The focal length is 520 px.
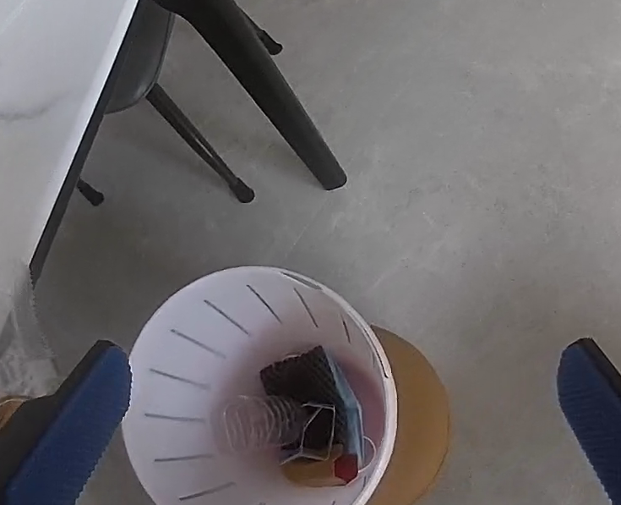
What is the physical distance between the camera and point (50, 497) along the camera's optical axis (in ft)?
0.255

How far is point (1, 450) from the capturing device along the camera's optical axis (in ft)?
0.244

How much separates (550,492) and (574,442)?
97mm

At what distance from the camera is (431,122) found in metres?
1.069

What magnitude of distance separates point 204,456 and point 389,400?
9.59 inches

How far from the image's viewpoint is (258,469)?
22.50 inches

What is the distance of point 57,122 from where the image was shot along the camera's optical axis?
29.1 cm

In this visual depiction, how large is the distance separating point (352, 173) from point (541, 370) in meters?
0.546

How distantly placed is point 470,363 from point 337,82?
0.698 metres

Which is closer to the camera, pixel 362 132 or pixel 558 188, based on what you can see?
pixel 558 188

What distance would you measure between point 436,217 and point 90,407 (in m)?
0.950

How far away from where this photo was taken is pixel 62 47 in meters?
0.321

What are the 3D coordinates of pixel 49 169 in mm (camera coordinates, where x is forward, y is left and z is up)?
(278, 154, 45)

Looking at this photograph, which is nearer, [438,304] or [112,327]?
[438,304]

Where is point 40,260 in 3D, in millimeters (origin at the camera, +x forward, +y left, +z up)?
(272, 156, -7)

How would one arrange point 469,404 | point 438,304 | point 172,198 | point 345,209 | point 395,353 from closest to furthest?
1. point 395,353
2. point 469,404
3. point 438,304
4. point 345,209
5. point 172,198

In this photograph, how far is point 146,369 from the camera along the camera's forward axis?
0.480 meters

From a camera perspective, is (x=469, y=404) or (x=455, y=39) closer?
(x=469, y=404)

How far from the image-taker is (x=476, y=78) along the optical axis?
1076 millimetres

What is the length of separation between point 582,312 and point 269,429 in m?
0.603

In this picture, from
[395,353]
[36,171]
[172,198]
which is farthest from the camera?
[172,198]

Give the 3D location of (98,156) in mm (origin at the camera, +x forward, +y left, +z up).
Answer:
(1319, 579, 247)

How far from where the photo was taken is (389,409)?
1.281 ft
